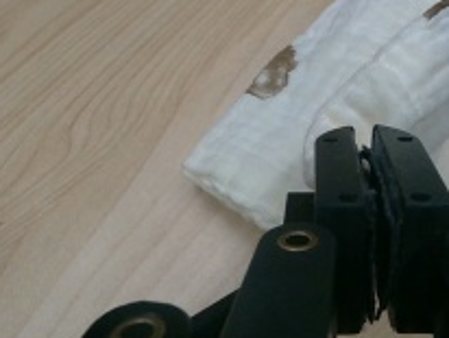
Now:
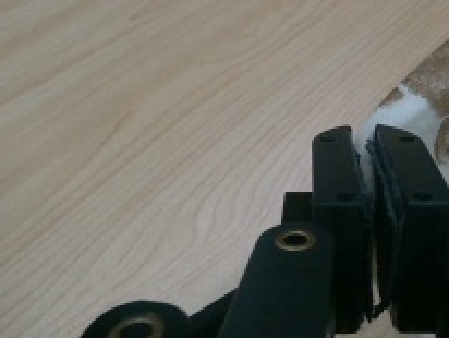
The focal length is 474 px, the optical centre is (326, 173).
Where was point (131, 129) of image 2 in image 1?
[4, 49]
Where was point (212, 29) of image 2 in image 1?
out of view
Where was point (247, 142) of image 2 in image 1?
[126, 53]
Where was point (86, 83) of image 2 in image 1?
out of view
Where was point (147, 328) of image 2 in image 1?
on the gripper
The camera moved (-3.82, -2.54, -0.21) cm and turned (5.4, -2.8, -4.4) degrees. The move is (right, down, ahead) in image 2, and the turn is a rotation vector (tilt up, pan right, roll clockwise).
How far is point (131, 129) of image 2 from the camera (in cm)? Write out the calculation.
Same point in image 1: (4, 49)
Lens distortion: small
Without the rotation = (4, 49) rotated by (-5.4, 2.8, 4.4) degrees = (51, 77)
Shift in x = 51 − 131 = -80 px
Pixels from centre = 51 − 326 = -275 px
Depth = (focal length × move right − pixels from centre × move ahead) / shift = (474 × (-3.82) − (-275) × (-0.21)) / (-80) = (-1810.68 − 57.75) / (-80) = -1868.43 / (-80) = 23.4 cm
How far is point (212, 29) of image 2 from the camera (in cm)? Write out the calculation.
Same point in image 1: out of view, so can't triangulate
Depth ≈ 26.6 cm
